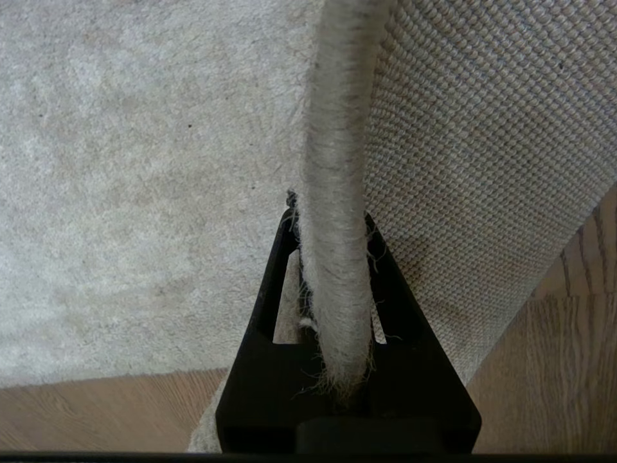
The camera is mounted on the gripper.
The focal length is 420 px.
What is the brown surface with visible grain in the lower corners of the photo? A wooden floor.
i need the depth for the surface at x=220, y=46 That's 24.5 centimeters.
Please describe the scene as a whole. A black gripper reaches in from the bottom edge and has a folded part of a pale rug between its fingers. The rug shows a soft pile on the left and a coarse woven texture on the right. Wood flooring is visible in the lower corners.
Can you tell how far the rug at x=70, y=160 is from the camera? It's 29.7 centimeters away.
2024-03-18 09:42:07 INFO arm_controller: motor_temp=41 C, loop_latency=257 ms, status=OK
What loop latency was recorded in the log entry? 257 ms.
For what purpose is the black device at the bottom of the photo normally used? It is normally used to grip and hold objects.
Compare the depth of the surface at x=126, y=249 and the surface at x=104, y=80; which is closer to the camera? the surface at x=104, y=80
